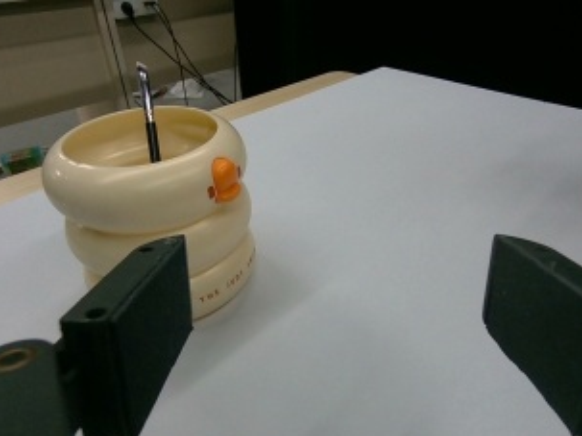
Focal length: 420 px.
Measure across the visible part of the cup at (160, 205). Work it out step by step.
Actual size ≈ 12.7 cm
Edge pixels: (82, 124), (240, 289)
Size in the image = √((240 - 82)² + (289 - 124)²) = 228 px
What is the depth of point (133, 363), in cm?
7.3
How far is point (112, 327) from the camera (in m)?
0.068
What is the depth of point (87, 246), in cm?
20.7
